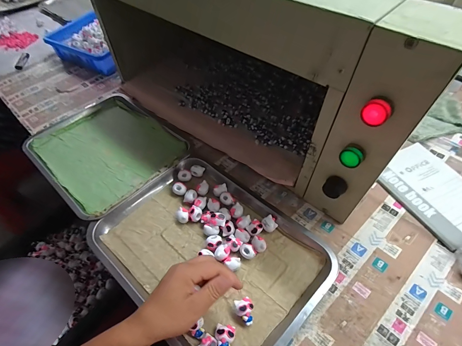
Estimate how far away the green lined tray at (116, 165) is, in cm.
55.9
